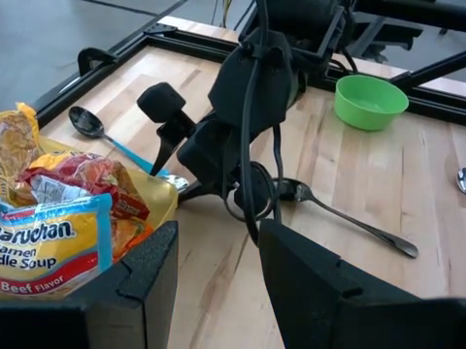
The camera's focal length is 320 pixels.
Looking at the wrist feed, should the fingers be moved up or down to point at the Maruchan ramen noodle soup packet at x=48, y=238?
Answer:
Down
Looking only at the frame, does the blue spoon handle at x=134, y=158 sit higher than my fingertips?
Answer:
Yes
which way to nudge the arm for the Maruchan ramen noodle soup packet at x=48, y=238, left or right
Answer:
Left
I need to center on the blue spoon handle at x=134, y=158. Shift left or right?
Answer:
Left
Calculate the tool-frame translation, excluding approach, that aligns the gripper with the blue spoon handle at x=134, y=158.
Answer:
9.3 centimeters to the left and 7.6 centimeters down
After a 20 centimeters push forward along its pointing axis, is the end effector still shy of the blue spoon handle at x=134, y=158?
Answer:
Yes
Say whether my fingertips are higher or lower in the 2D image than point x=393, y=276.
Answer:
Higher
